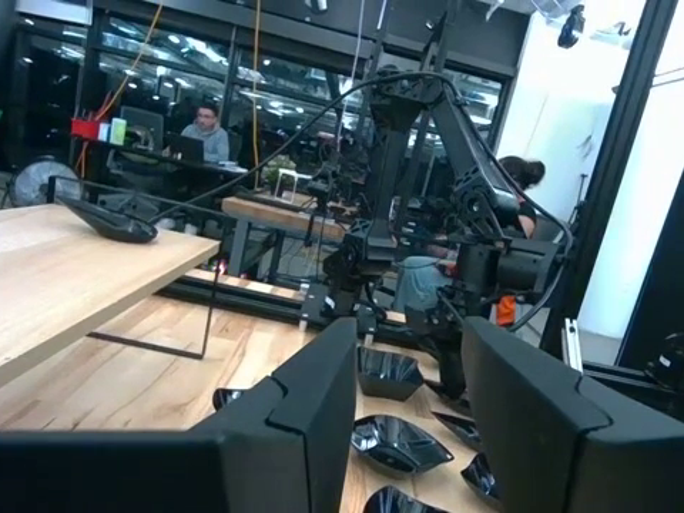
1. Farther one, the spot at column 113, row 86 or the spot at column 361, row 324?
The spot at column 113, row 86
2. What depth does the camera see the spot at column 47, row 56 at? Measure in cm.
395 cm
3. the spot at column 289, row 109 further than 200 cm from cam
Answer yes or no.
Yes
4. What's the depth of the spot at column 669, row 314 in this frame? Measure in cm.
222 cm
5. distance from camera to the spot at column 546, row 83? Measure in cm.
390 cm
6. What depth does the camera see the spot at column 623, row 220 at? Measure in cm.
338 cm
